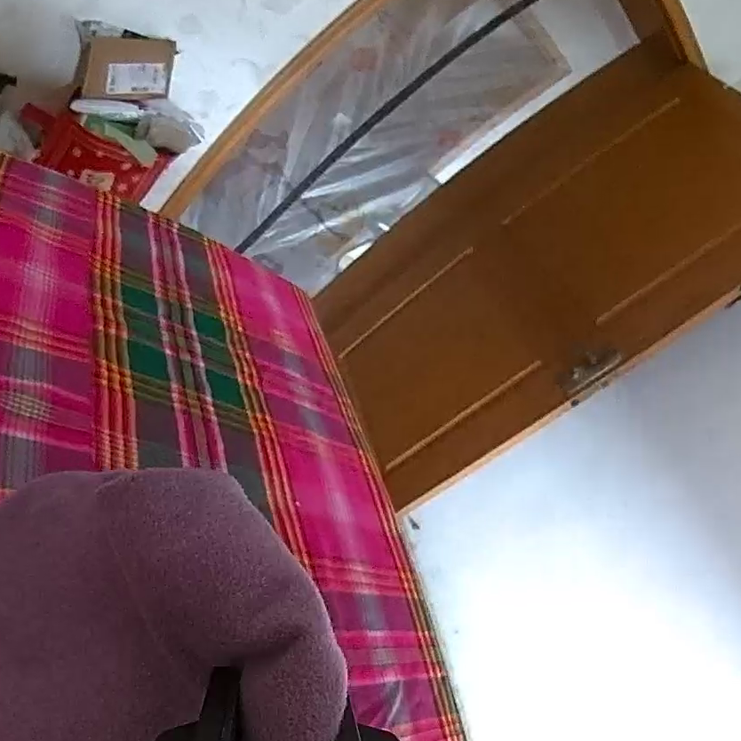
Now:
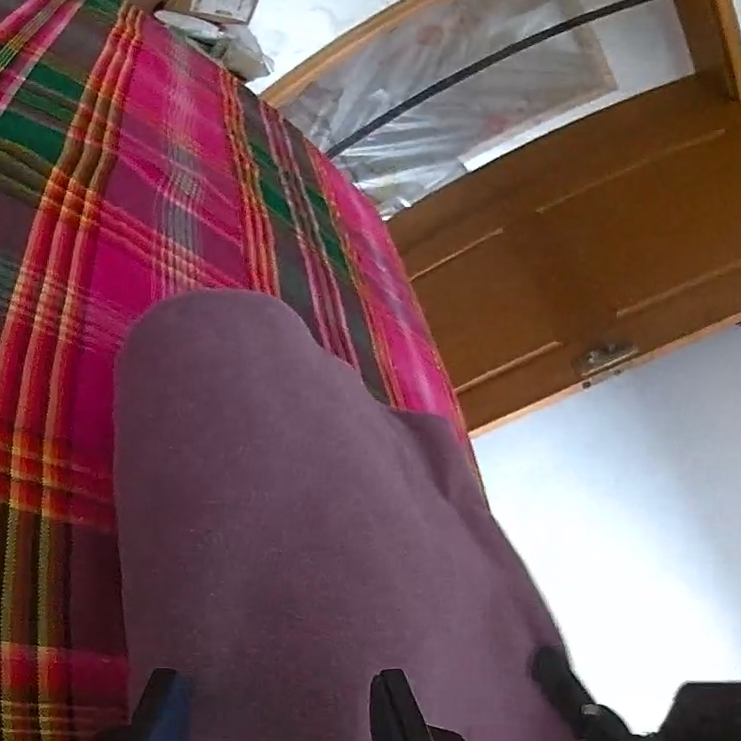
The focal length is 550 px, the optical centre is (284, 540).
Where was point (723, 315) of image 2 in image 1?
[706, 302]
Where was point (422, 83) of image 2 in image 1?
[366, 109]
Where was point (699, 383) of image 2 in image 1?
[692, 377]
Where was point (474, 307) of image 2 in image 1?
[454, 336]
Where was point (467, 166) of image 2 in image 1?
[438, 179]
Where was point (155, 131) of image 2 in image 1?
[2, 344]
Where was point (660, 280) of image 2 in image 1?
[635, 278]
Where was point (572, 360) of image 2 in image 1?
[557, 378]
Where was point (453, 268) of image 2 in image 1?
[430, 297]
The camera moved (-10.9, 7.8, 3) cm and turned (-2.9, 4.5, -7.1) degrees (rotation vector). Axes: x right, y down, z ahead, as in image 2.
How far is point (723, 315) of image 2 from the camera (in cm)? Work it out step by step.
Same point in image 1: (706, 302)
Lens distortion: too large to triangulate
Depth ≈ 95.7 cm
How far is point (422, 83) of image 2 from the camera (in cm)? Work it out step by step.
Same point in image 1: (366, 109)
Lens distortion: too large to triangulate
Depth ≈ 128.1 cm
